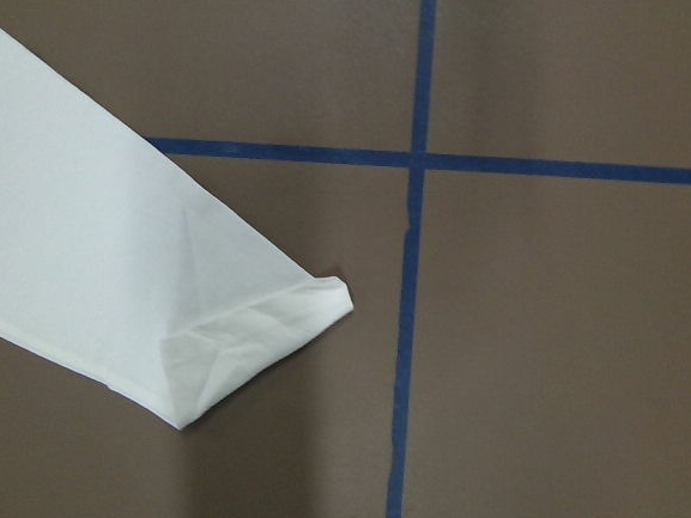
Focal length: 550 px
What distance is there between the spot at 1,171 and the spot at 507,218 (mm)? 332
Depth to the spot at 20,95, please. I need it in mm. 364
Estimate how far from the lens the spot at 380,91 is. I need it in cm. 35.4
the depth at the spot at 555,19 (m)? 0.349
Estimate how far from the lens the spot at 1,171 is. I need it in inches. 14.4
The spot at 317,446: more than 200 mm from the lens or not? Yes
